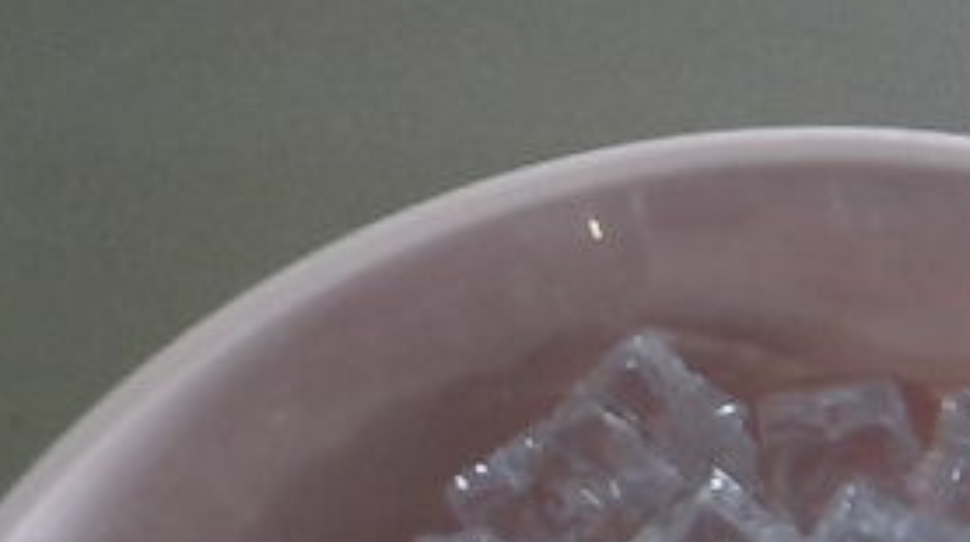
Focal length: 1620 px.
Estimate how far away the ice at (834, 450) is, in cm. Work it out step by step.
Actual size ≈ 2.0 cm
Edges: (762, 465), (916, 435)
Size in pixels = sqrt((916 - 762)^2 + (465 - 435)^2) = 157 px
Distance from the camera = focal length * actual size / size in pixels = 1620 * 2.0 / 157 = 20.6 cm
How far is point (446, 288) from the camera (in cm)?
16.7
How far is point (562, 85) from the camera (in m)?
0.255
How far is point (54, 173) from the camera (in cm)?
25.5
